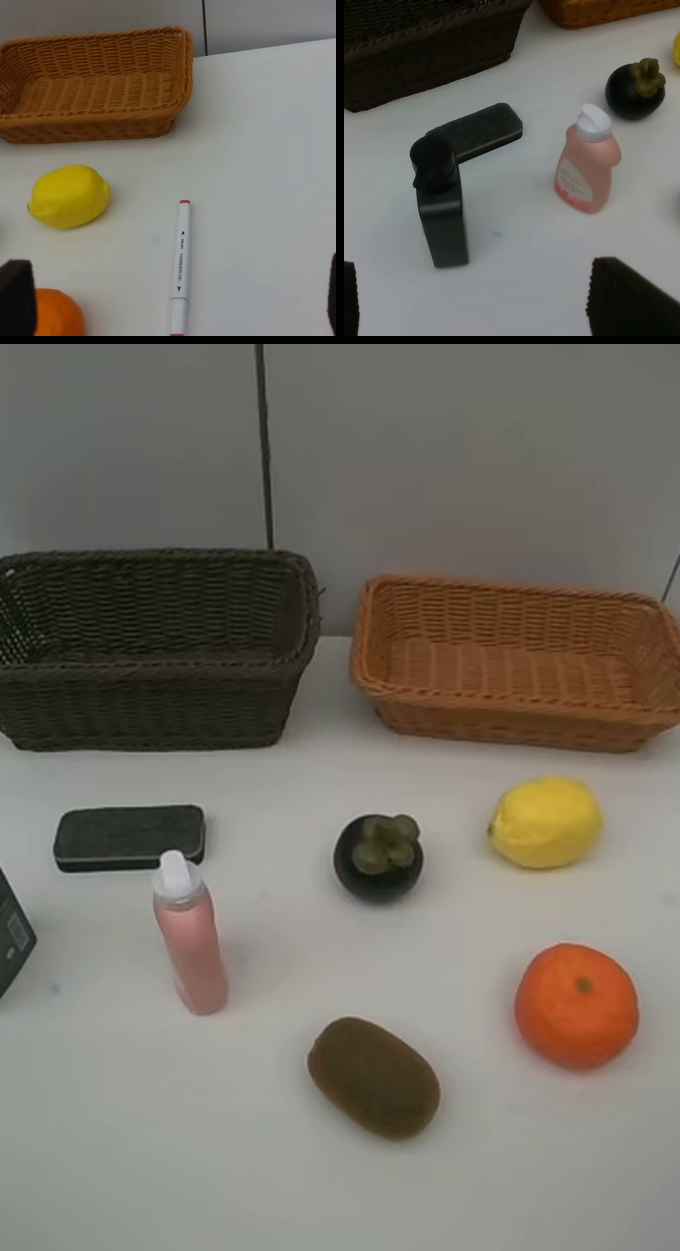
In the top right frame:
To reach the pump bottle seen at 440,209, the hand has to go left.
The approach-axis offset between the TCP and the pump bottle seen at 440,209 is 0.140 m.
